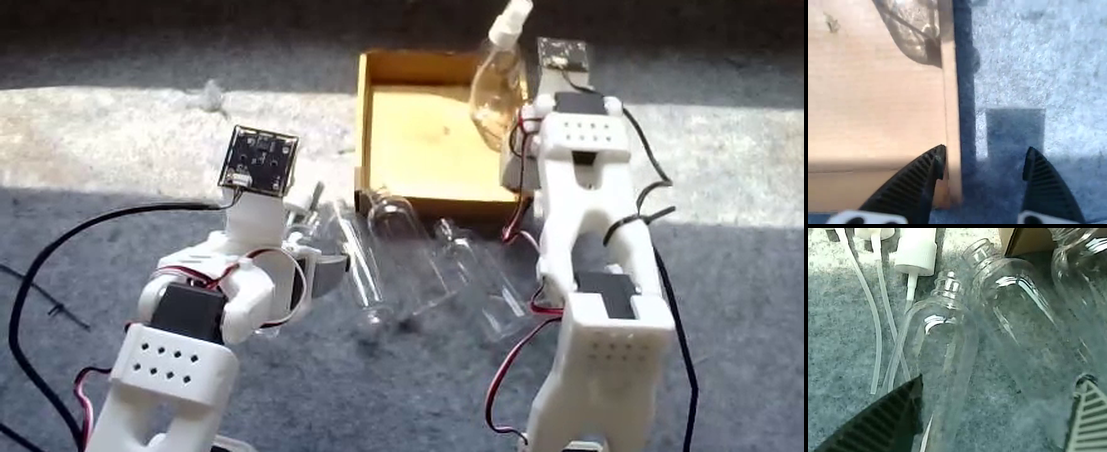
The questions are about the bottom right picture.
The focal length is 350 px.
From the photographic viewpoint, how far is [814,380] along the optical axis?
202 millimetres

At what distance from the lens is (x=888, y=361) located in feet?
0.67

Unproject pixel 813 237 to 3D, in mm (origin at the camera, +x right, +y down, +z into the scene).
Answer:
(-89, -63, 214)

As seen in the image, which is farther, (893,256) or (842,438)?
(893,256)

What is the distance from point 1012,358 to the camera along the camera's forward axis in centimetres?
20.3

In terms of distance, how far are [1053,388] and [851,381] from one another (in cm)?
11.4

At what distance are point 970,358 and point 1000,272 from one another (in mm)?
51

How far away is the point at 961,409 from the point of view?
20.1 centimetres

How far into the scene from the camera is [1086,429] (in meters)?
0.10

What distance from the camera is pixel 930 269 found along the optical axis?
199 mm

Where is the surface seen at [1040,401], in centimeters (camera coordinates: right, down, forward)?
(4.6, 3.4, 20.2)

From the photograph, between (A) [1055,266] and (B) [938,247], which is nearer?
(A) [1055,266]

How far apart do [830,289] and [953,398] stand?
0.320 feet

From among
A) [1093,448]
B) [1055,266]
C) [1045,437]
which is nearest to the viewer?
[1093,448]

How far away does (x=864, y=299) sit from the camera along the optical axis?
20.9 centimetres

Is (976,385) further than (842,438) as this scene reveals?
Yes

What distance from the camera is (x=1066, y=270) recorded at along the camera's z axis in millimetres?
172

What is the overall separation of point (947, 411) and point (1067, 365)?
0.07 m

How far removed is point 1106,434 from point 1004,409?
0.10 meters

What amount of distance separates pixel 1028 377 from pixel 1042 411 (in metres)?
0.02

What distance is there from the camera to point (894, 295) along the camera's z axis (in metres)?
0.21

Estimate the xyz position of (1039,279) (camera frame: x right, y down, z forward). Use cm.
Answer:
(4.7, -3.5, 20.9)

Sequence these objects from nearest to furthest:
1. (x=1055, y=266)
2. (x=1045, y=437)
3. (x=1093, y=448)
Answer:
(x=1093, y=448)
(x=1055, y=266)
(x=1045, y=437)
